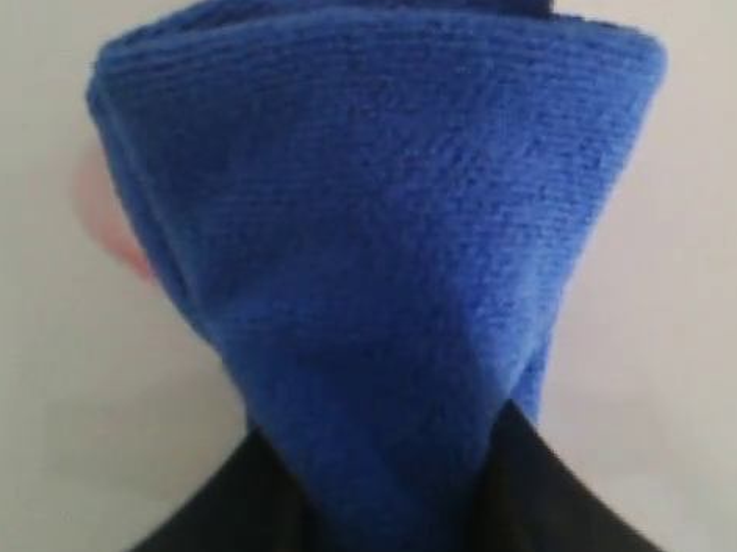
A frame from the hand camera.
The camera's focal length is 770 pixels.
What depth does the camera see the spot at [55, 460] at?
The spot at [55, 460] lies at roughly 0.140 m from the camera.
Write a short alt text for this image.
A blue piece of fabric held between dark gripper fingers in front of a pale, blurry background.
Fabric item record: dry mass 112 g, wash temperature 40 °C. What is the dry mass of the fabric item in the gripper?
112 g
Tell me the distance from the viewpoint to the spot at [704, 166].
Measured from the camera, the spot at [704, 166] is 0.136 m away.
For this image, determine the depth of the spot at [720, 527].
The distance from the camera to the spot at [720, 527] is 0.139 m.
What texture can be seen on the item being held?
It has a soft, fuzzy texture with fine ribbed lines, like terry or knitted fabric.
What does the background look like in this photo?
It is a plain, pale, blurry surface with a faint pinkish-red patch on the left.
